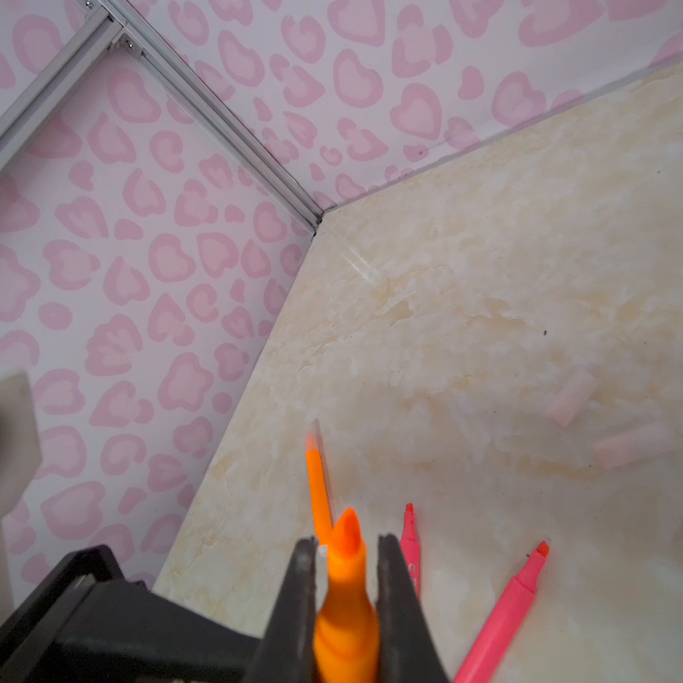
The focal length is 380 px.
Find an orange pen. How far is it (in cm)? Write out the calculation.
Pixel: (317, 482)
Edges: (310, 431), (326, 544)
Size in the image = √((326 − 310)² + (544 − 431)²) = 114 px
Physical size ≈ 11.2 cm
Distance from the camera = focal length × physical size ÷ size in the image = 380 × 11.2 ÷ 114 = 37.3 cm
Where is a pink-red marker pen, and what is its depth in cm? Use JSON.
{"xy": [510, 610], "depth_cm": 21.7}
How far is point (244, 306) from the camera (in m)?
0.685
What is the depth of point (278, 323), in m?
0.618
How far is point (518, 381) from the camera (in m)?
0.294
